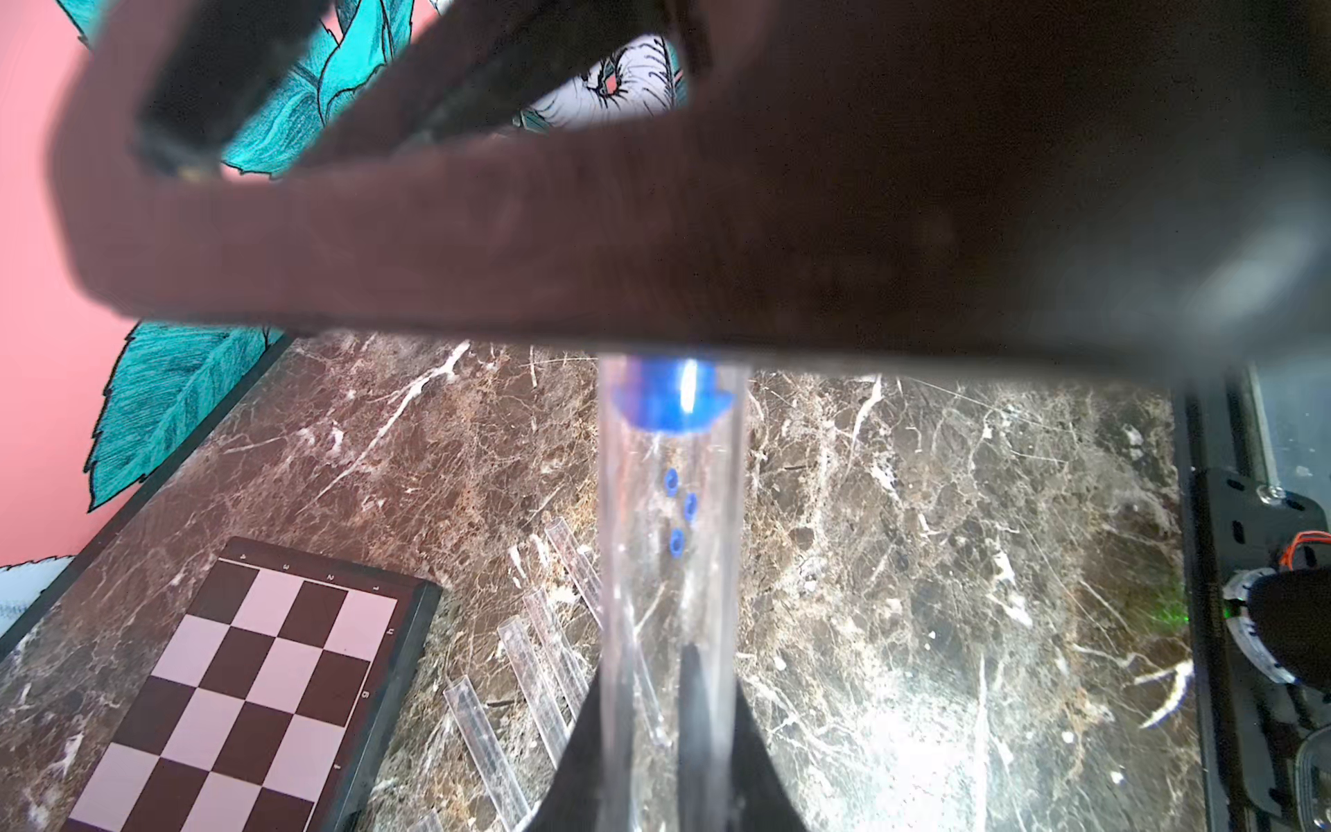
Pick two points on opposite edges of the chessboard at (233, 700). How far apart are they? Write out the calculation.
Actual size ≈ 14.7 cm
Edges: (153, 669), (380, 759)
Apparent size = √((380 − 153)² + (759 − 669)²) = 244 px
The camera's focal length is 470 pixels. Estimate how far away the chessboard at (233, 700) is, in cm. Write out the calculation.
Depth = focal length × actual size / apparent size = 470 × 14.7 / 244 = 28.3 cm
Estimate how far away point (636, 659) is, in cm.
10.0
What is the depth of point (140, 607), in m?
0.321
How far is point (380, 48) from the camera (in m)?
0.458
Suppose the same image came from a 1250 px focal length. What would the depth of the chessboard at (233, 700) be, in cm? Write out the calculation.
Depth = focal length × actual size / apparent size = 1250 × 14.7 / 244 = 75.3 cm
